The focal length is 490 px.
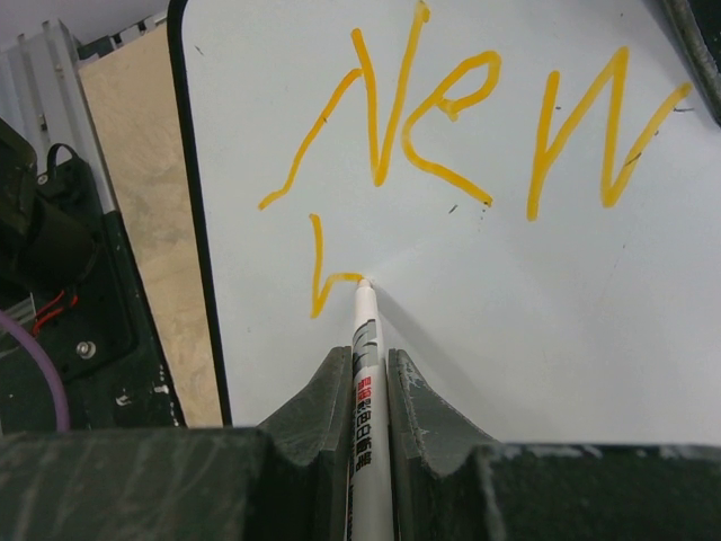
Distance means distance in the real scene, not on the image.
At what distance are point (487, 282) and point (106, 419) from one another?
1.013ft

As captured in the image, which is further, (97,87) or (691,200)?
(97,87)

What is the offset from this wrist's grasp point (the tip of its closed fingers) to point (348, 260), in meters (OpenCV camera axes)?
(-0.008, -0.032, 0.030)

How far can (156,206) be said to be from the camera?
0.419m

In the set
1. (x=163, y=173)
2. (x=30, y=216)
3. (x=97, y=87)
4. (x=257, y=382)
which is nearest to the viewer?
(x=257, y=382)

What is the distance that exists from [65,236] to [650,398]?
0.380 meters

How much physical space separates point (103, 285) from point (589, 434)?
356mm

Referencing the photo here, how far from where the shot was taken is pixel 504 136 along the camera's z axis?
5.65 inches

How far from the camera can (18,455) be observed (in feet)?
0.110

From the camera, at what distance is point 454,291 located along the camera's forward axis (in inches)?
6.74

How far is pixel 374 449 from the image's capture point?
0.086 meters

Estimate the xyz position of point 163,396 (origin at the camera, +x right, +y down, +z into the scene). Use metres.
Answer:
(-0.140, 0.090, 0.352)

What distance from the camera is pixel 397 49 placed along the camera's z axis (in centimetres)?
14.2

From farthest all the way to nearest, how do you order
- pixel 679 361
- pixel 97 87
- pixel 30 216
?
1. pixel 97 87
2. pixel 30 216
3. pixel 679 361

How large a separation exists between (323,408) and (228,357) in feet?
0.449

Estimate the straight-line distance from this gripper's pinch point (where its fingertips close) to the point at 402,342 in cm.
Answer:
4.1

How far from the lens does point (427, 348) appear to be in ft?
0.608

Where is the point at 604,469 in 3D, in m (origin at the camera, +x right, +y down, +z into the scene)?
(0.016, 0.013, 0.031)

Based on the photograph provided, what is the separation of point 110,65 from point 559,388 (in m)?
0.516

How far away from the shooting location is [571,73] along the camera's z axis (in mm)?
131

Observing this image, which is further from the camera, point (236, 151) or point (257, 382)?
point (257, 382)

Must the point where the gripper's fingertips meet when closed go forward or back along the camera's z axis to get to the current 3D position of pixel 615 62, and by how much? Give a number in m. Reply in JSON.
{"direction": "back", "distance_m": 0.021}

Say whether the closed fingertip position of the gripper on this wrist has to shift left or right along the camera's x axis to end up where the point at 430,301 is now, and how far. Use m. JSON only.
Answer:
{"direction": "right", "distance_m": 0.021}

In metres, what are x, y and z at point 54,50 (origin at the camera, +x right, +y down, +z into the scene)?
(-0.316, -0.228, 0.517)

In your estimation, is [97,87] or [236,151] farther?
[97,87]

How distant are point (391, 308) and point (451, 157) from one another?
0.060 m

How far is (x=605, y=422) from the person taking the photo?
0.576 feet
